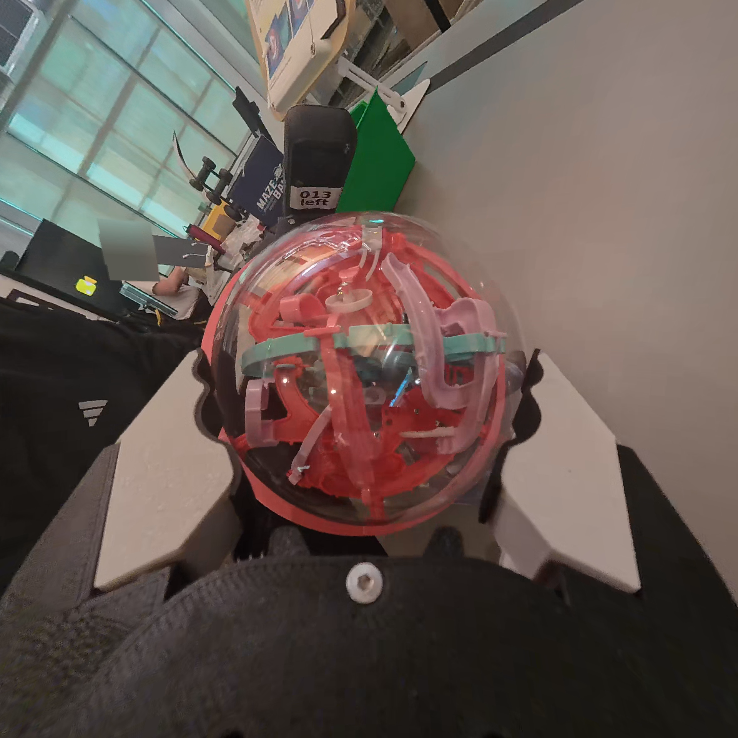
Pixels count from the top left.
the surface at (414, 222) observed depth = 0.147 m
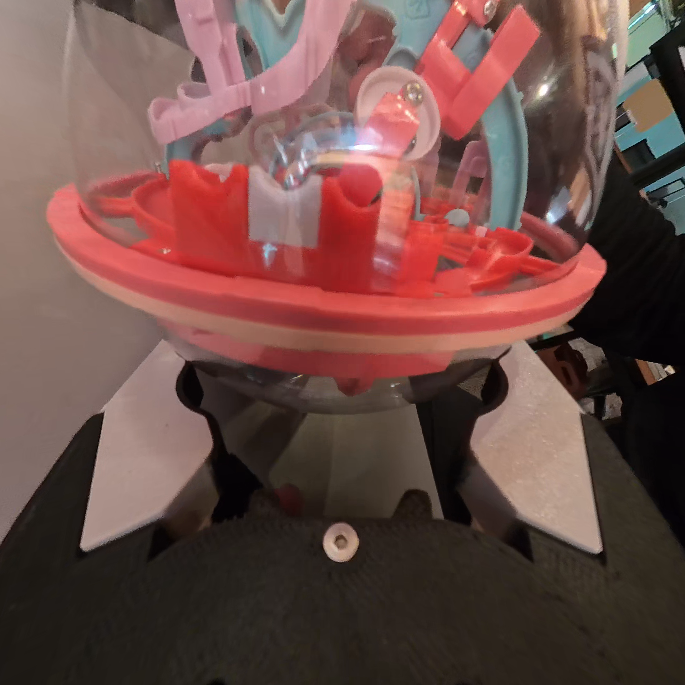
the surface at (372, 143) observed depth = 0.050 m
